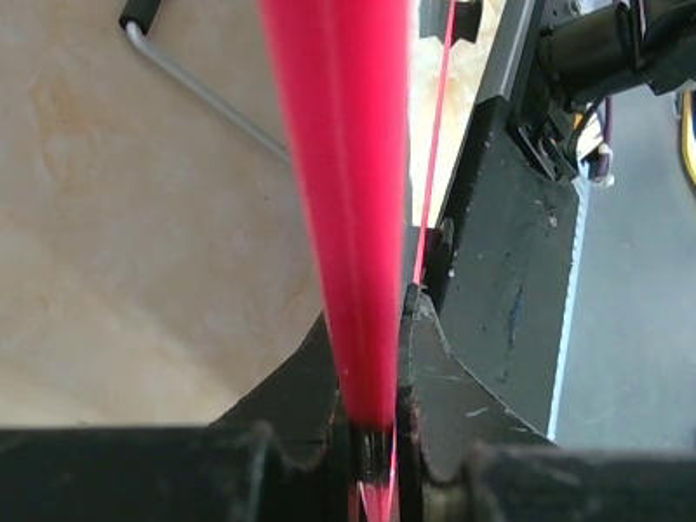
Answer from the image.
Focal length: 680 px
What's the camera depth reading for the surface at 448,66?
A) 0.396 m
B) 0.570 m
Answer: A
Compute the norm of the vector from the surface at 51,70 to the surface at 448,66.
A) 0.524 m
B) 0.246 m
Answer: B
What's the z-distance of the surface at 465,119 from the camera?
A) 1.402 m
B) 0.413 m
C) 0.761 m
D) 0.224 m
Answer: B
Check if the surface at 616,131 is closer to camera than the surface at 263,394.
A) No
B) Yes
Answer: A
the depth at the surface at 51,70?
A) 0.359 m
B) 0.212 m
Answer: B
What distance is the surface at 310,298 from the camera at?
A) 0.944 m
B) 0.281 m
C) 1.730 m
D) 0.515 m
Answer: B
